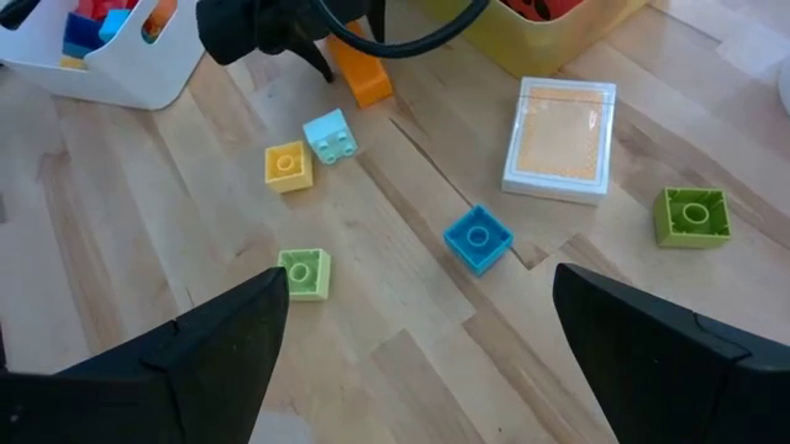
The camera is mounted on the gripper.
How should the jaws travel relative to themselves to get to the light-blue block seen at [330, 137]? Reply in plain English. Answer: In the tool frame, the light-blue block seen at [330, 137] is offset from the fingertips by 5.8 cm left, 0.6 cm up and 21.2 cm forward.
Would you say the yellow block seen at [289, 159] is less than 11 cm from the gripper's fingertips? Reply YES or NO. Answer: NO
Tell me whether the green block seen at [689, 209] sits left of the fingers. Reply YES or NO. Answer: NO
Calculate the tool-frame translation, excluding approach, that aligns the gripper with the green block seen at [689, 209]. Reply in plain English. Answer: Aligning the claw with the green block seen at [689, 209] in the end effector's frame takes 16.8 cm right and 2.3 cm down.
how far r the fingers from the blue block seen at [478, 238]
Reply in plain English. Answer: Right now, the blue block seen at [478, 238] is 15.8 cm from the gripper tips.
